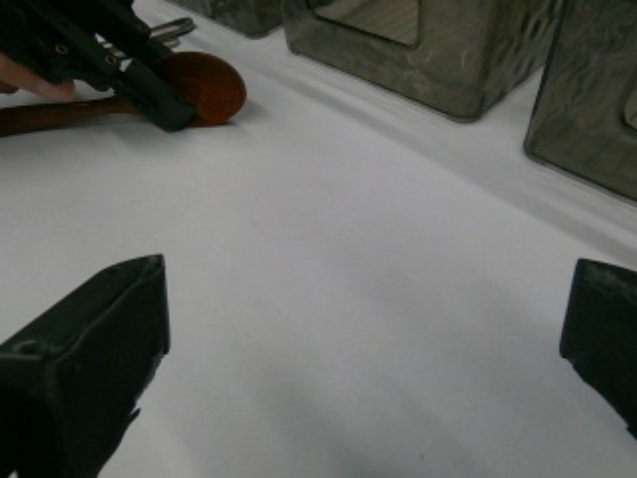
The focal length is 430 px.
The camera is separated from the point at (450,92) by 22.0 cm.
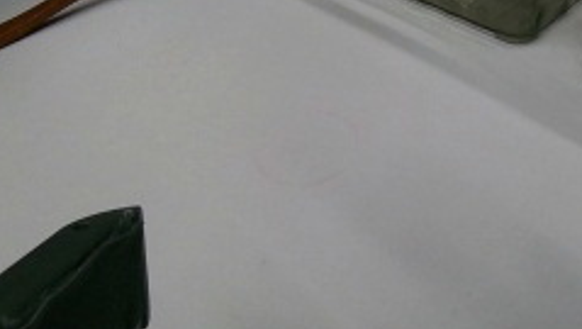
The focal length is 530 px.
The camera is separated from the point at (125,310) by 8.0 cm.
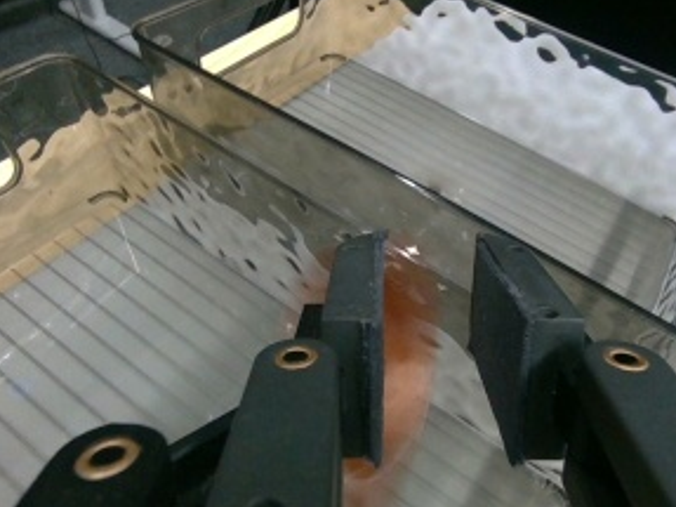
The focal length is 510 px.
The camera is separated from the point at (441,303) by 16.2 cm.
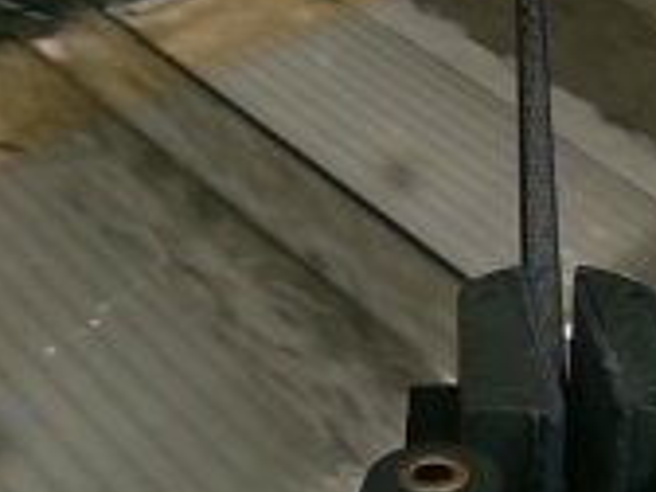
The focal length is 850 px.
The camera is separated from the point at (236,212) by 24.8 cm.
